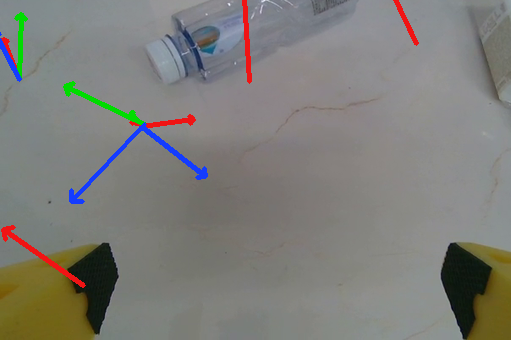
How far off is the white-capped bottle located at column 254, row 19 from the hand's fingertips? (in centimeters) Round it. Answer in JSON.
{"answer_cm": 20}
